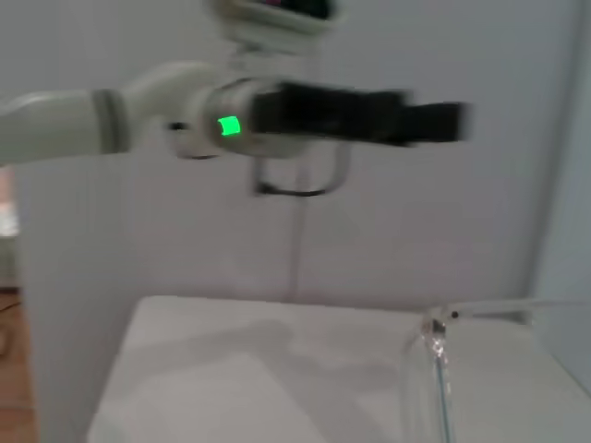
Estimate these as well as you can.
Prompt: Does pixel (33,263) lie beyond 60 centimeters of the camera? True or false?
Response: True

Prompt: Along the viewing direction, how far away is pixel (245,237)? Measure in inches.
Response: Roughly 32.3 inches from the viewpoint.

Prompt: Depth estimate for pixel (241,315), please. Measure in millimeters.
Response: Pixel (241,315) sits about 808 millimeters away.

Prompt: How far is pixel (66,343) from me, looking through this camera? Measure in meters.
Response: Close to 0.830 meters.

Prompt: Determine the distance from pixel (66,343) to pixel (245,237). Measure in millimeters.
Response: Somewhere around 305 millimeters.

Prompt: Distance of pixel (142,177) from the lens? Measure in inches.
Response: Around 30.1 inches.

